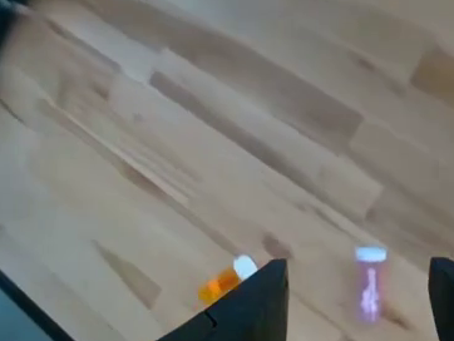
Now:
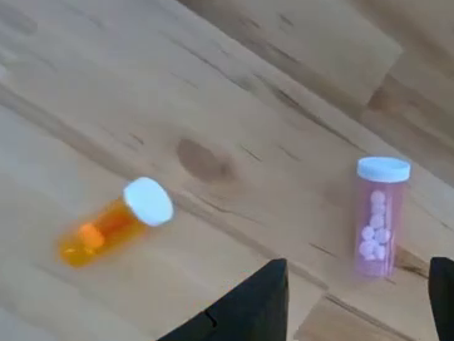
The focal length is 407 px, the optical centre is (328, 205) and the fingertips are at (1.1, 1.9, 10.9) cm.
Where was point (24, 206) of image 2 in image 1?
[185, 269]
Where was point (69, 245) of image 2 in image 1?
[203, 291]
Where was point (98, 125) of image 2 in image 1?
[226, 227]
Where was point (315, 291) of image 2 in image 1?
[336, 332]
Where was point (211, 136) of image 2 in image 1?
[281, 234]
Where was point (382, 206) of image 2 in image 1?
[374, 277]
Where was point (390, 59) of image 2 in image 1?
[377, 192]
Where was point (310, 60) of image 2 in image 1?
[334, 194]
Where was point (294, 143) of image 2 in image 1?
[324, 239]
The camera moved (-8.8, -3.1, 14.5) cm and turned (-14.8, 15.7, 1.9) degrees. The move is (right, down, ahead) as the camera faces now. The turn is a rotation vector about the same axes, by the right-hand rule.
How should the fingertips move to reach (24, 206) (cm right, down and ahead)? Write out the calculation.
Same point in image 1: (185, 269)
Lens distortion: small
With the camera's turn undone = (185, 269) rotated by (14.8, -15.7, -1.9) degrees = (45, 172)
Parallax in y = 172 - 206 = -34 px
Pixels from centre = 172 - 205 = -33 px
Depth = (focal length * move down - pixels from centre * move ahead) / parallax = (407 * (-3.1) - (-33) * 14.5) / (-34) = (-1261.7 - (-478.5)) / (-34) = -783.2 / (-34) = 23.0 cm
Right of the camera: about -17.4 cm
Down from the camera: about 0.0 cm
From the fingertips = (right, down, depth) - fingertips = (-17.4, 0.0, 23.0) - (1.1, 1.9, 10.9) = (-18.5, -1.9, 12.1) cm
Would the fingertips close on that exact spot? no
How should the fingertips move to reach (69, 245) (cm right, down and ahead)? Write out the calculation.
Same point in image 1: (203, 291)
Lens distortion: small
With the camera's turn undone = (203, 291) rotated by (14.8, -15.7, -1.9) degrees = (72, 195)
Parallax in y = 195 - 245 = -50 px
Pixels from centre = 195 - 205 = -10 px
Depth = (focal length * move down - pixels from centre * move ahead) / parallax = (407 * (-3.1) - (-10) * 14.5) / (-50) = (-1261.7 - (-145)) / (-50) = -1116.7 / (-50) = 22.3 cm
Right of the camera = (x - centre x) * depth / focal length = (69 - 328) * 22.3 / 407 = -14.2 cm
Down from the camera = (y - centre y) * depth / focal length = (245 - 205) * 22.3 / 407 = 2.2 cm
From the fingertips = (right, down, depth) - fingertips = (-14.2, 2.2, 22.3) - (1.1, 1.9, 10.9) = (-15.3, 0.3, 11.4) cm
Would the fingertips close on that exact spot? no
